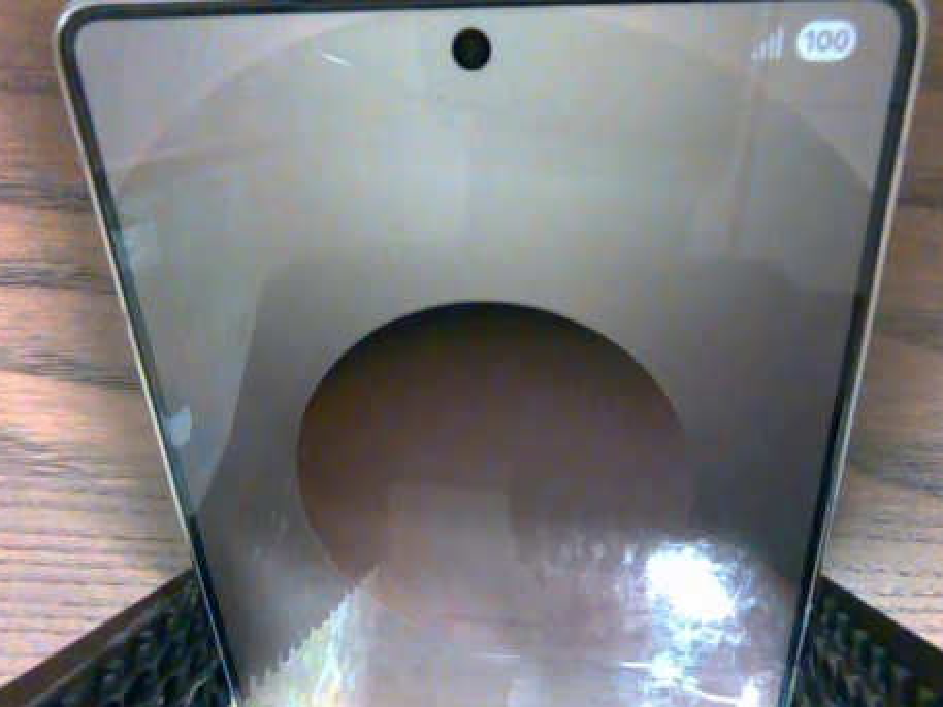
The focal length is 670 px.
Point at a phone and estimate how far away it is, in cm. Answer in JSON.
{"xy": [494, 219], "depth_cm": 6.6}
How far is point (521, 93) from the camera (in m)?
0.062
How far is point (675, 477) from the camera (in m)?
0.077
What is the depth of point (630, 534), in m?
0.080
